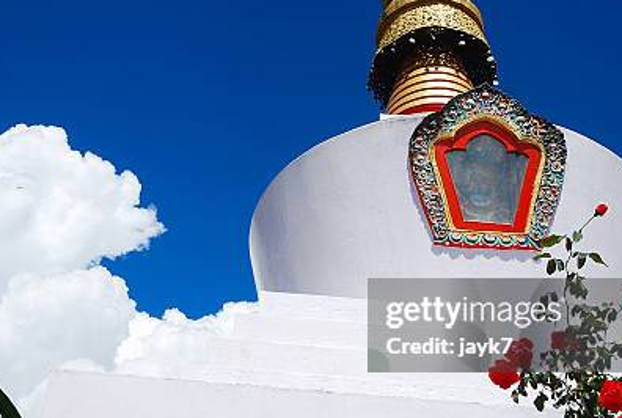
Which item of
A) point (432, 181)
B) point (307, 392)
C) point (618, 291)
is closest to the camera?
point (307, 392)

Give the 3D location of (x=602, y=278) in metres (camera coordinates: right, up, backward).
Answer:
(2.46, -0.59, -7.61)

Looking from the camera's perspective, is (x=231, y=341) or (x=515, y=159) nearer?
(x=231, y=341)

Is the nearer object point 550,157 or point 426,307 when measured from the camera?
point 426,307

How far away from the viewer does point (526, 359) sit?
125 inches

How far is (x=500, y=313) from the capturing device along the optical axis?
262 inches

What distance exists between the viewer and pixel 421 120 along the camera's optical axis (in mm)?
8564

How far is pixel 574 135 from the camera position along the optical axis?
8612 mm

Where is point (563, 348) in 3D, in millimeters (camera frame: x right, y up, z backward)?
(870, -480, -3104)

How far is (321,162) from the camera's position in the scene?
8505mm

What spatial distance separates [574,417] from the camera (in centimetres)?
301

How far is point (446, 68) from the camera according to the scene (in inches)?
467

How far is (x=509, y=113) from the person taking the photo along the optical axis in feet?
28.0

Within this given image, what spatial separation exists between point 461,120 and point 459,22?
4166 mm

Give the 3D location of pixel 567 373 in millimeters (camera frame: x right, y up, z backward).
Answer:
(875, -559, -3065)

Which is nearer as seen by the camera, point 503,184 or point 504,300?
point 504,300

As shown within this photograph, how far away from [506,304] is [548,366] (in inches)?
150

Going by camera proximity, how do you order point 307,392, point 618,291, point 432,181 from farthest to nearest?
point 432,181, point 618,291, point 307,392

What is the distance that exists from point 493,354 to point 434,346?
42 centimetres

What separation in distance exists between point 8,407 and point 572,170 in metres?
7.00

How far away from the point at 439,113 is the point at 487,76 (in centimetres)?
425

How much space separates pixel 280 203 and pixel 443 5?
16.9 ft

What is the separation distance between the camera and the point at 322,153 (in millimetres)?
8530
